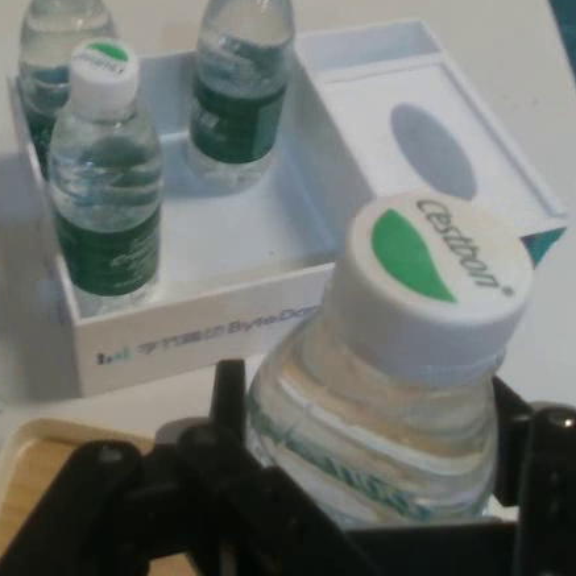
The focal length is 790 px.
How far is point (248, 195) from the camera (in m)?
0.57
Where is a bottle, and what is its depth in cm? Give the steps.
Location: (243, 58)
Edges: (195, 58), (288, 72)
Span in the image = √((288 - 195)² + (72 - 58)²) = 94 px
True span ≈ 5.7 cm
Depth = focal length · true span / span in the image = 790 · 5.7 / 94 = 47.9 cm
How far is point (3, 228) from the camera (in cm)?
53.8
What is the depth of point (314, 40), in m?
0.57
